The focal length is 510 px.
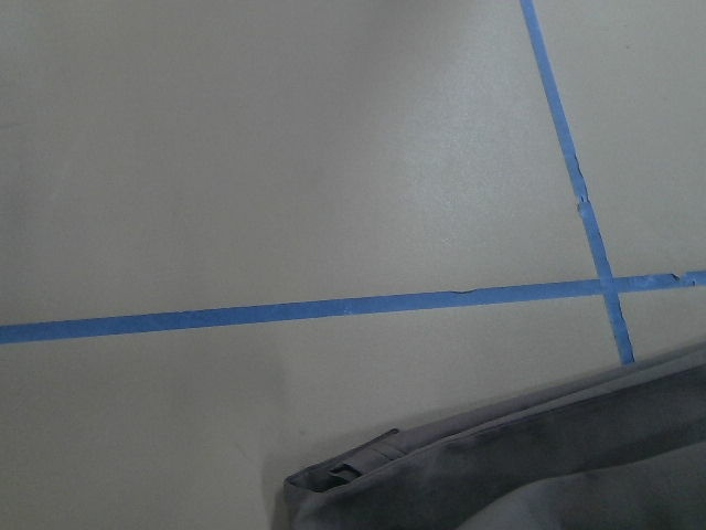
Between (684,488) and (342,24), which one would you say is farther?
(342,24)

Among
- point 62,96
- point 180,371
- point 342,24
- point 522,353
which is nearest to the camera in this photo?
point 180,371

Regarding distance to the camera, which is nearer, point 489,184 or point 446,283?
point 446,283

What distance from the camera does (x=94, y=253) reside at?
29.7 cm

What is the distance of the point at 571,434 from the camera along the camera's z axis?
29.0 centimetres

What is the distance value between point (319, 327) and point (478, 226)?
0.397 ft

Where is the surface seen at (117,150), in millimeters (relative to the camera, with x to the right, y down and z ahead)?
(-147, -73, 319)

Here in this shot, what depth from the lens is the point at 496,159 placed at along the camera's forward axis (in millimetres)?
346

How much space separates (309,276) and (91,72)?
20.0 cm

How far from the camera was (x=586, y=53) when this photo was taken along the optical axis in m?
0.387

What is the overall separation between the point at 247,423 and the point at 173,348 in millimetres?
58

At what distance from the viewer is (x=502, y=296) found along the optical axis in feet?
1.034

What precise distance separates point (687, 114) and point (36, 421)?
470 mm

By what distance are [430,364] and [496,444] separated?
5.6cm

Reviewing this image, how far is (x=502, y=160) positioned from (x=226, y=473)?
257mm

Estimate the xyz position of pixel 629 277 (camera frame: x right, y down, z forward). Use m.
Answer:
(0.177, 0.006, 0.329)

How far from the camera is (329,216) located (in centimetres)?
31.9

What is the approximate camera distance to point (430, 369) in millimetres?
296

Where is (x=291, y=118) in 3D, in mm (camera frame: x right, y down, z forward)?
(-41, -99, 339)

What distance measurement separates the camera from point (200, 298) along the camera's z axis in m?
0.294

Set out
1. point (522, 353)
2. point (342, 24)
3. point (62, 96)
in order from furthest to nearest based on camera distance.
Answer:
point (342, 24), point (62, 96), point (522, 353)

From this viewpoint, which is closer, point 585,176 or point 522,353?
point 522,353

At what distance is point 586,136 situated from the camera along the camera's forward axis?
0.362 meters
